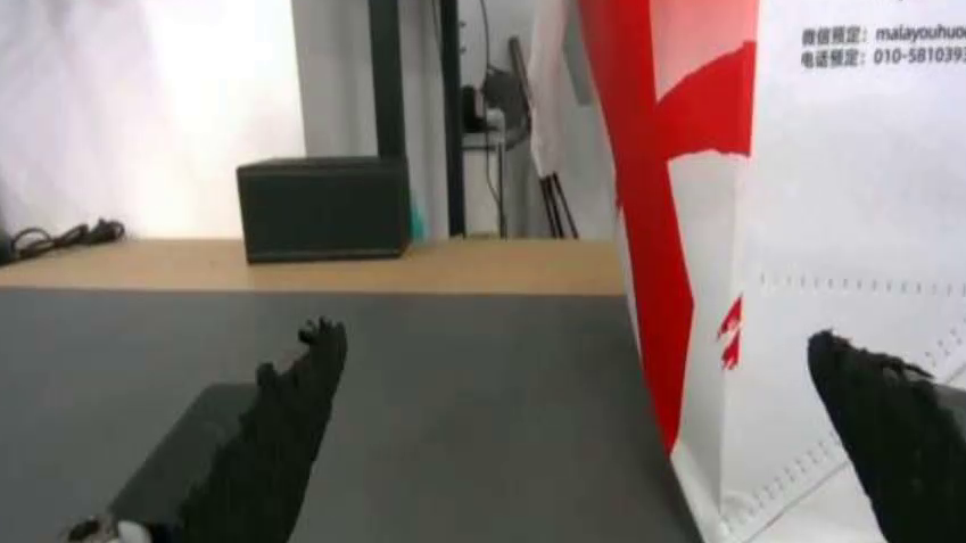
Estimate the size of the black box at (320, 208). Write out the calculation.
Real size: about 21.1 cm
Opposite edges: (242, 212), (409, 204)
Size in the image = sqrt((409 - 242)^2 + (212 - 204)^2) = 167 px
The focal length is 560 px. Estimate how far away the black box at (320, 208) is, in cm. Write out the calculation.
Distance = focal length * real size / size in the image = 560 * 21.1 / 167 = 70.8 cm
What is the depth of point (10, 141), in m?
0.874
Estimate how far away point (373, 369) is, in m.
0.462
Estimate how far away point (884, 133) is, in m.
0.193
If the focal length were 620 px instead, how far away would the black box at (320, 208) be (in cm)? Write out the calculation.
Distance = focal length * real size / size in the image = 620 * 21.1 / 167 = 78.3 cm
